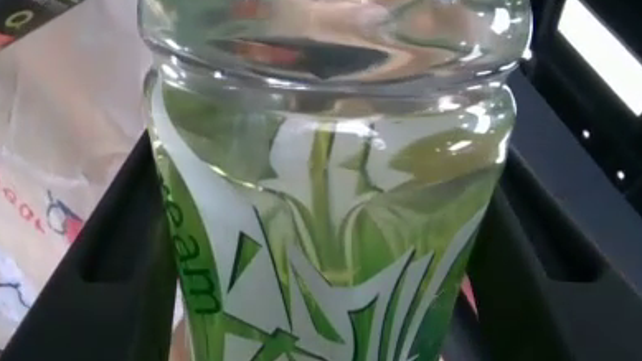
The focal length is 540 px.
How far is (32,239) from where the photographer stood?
28.9 centimetres

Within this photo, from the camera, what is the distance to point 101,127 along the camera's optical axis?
388mm

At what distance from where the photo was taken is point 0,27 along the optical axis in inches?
10.50

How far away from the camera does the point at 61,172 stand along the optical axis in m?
0.36

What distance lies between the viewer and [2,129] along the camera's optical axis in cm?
31.6

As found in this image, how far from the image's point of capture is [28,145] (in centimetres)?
33.6

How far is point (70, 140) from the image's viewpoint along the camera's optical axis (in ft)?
1.23

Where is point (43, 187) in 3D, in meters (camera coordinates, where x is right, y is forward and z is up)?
(-0.178, 0.332, -0.005)

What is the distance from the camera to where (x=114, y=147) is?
0.39m

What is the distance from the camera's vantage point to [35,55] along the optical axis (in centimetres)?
35.5
